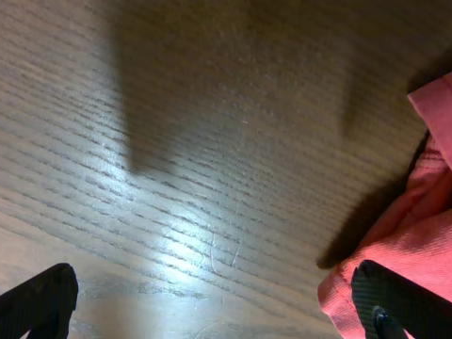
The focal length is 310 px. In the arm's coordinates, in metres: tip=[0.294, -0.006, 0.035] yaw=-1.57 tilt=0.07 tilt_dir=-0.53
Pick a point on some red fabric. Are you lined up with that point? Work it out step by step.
Red fabric: pixel (440, 239)
Going straight down, the gripper lands at: (210, 203)
Error right in the image: about 0.088 m
Error up in the image: about 0.000 m
Image right, in the arm's axes = (cos(yaw), sin(yaw)) = (cos(-1.57), sin(-1.57)) = (0.001, -1.000)
Image up, in the arm's axes = (-sin(yaw), cos(yaw)) = (1.000, 0.001)
Move = error right * image right + error up * image up = 0.088 * (0.001, -1.000) + 0.000 * (1.000, 0.001) = (0.000, -0.088) m
Goal = tip + move = (0.294, -0.006) + (0.000, -0.088) = (0.294, -0.094) m
Distance to move = sqrt(0.000^2 + (-0.088)^2) = 0.088 m
Lined up (within 0.02 m)? 0.088 >= 0.02, so no
